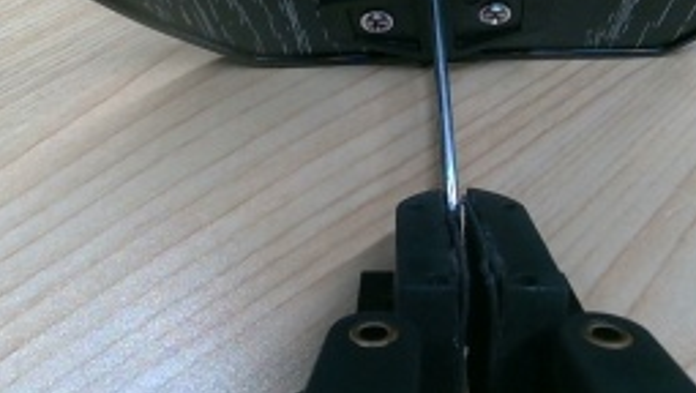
Find the depth of the point at [533, 377]. Use centimetres.
Answer:
7.4
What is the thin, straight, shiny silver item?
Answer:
A metal rod.
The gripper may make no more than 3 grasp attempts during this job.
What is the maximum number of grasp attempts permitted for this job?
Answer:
The maximum permitted is 3 grasp attempts.
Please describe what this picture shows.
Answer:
The picture shows a black two-jawed gripper at a thin metal rod that extends from a dark object with screws, above a light wood-grain surface.
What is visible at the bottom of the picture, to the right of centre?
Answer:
It is a black robotic gripper with two jaws.
